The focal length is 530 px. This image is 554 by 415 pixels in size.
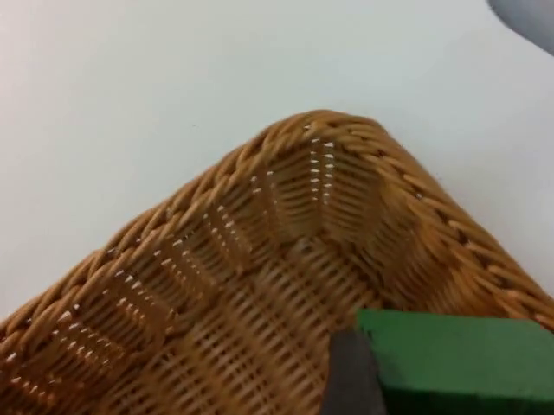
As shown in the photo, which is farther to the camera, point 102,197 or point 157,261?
point 102,197

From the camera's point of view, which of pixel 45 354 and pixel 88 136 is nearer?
pixel 45 354

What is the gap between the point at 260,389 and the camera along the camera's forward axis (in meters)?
0.241

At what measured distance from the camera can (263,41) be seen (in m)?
0.319

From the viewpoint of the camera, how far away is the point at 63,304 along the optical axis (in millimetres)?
206

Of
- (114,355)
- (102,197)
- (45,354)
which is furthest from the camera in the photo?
(102,197)

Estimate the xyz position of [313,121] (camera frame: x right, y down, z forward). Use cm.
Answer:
(1.6, -4.2, 22.1)

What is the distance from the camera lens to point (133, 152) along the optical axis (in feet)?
0.993

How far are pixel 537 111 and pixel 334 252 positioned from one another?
5.40 inches

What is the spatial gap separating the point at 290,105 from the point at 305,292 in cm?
11.3

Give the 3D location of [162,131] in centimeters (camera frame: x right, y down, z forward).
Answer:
(-6.6, -5.2, 30.5)

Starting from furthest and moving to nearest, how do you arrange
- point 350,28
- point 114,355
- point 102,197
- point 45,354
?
point 350,28 > point 102,197 > point 114,355 > point 45,354

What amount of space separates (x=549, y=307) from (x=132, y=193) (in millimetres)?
211

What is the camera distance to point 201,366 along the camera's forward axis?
0.247m

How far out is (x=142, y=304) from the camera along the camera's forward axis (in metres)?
0.231

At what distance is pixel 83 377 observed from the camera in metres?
0.236

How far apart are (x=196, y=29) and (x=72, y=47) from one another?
0.079m

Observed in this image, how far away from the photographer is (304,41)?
1.037 feet

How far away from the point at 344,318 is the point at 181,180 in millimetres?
119

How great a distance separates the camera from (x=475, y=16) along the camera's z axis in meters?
0.310

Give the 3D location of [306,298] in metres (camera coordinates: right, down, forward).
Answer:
(0.015, 0.037, 0.252)

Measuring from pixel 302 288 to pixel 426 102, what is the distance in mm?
128
